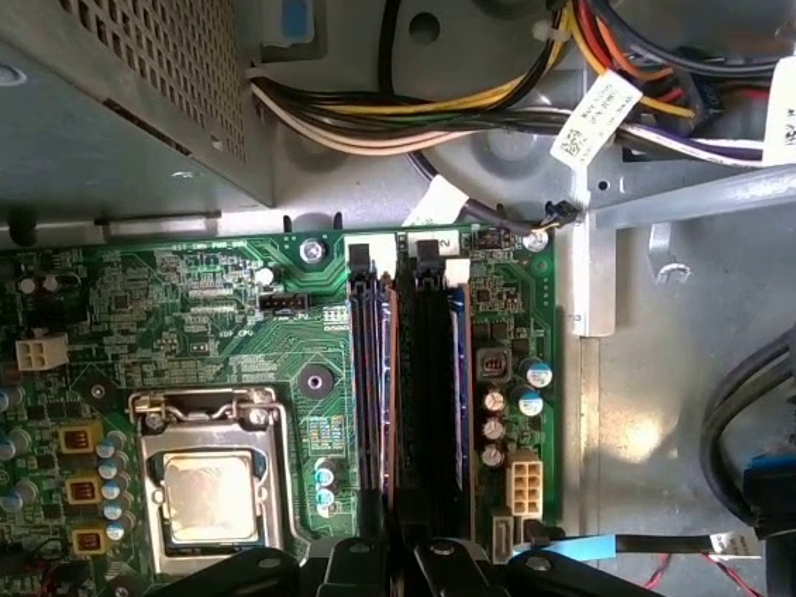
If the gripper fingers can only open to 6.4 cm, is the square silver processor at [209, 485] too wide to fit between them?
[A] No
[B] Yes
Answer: A
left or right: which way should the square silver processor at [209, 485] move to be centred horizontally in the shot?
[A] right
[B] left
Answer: A
